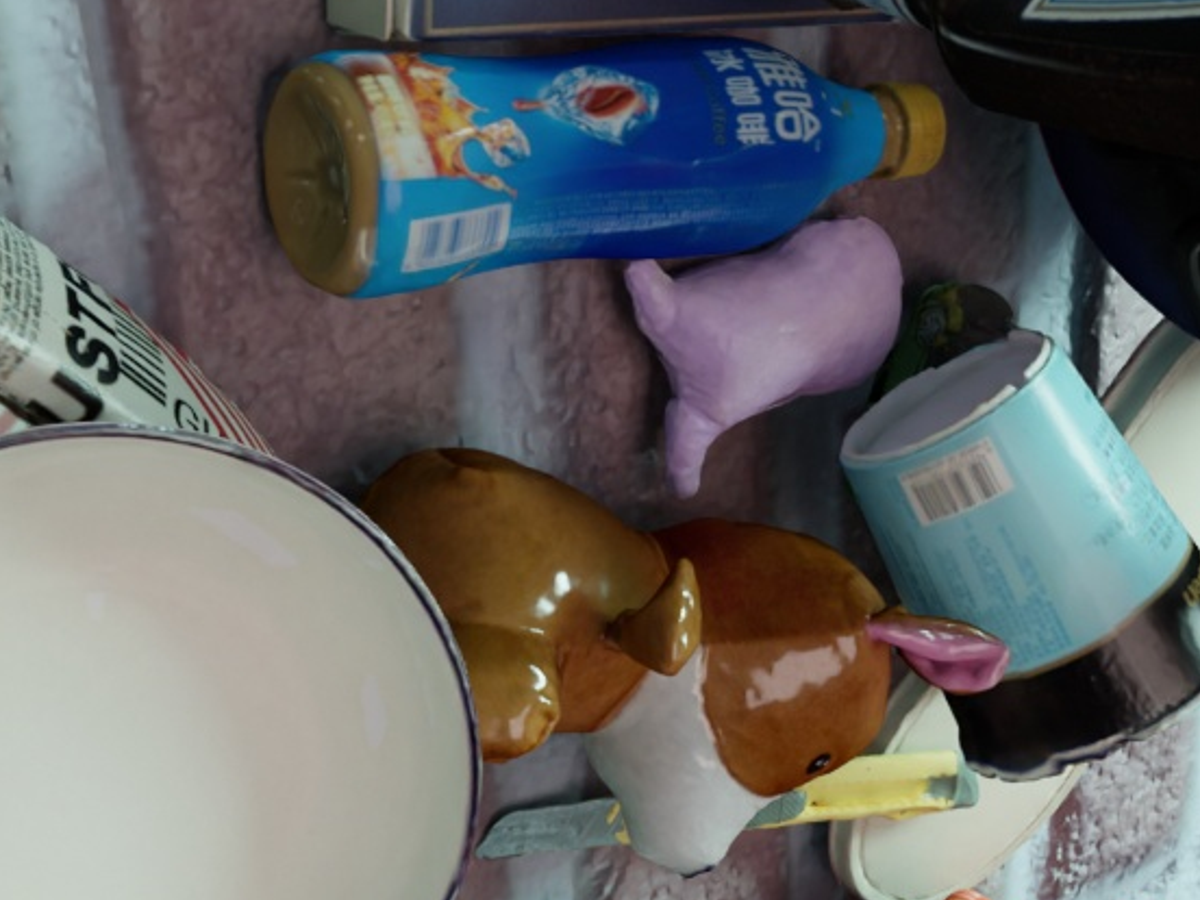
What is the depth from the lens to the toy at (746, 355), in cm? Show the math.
Edges: (639, 329), (902, 270)
Real size across the line of sight ≈ 8.9 cm
Size in the image = √((902 − 639)² + (329 − 270)²) = 270 px
Focal length ≈ 1990 px
Depth = focal length × real size ÷ size in the image = 1990 × 8.9 ÷ 270 = 65.6 cm
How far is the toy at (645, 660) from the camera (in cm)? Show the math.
Edges: (359, 503), (1001, 669)
Real size across the line of sight ≈ 20.5 cm
Size in the image = √((1001 − 359)² + (669 − 503)²) = 663 px
Depth = focal length × real size ÷ size in the image = 1990 × 20.5 ÷ 663 = 61.5 cm
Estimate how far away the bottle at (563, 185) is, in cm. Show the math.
Edges: (262, 176), (944, 151)
Real size across the line of sight ≈ 20.0 cm
Size in the image = √((944 − 262)² + (176 − 151)²) = 682 px
Depth = focal length × real size ÷ size in the image = 1990 × 20.0 ÷ 682 = 58.4 cm
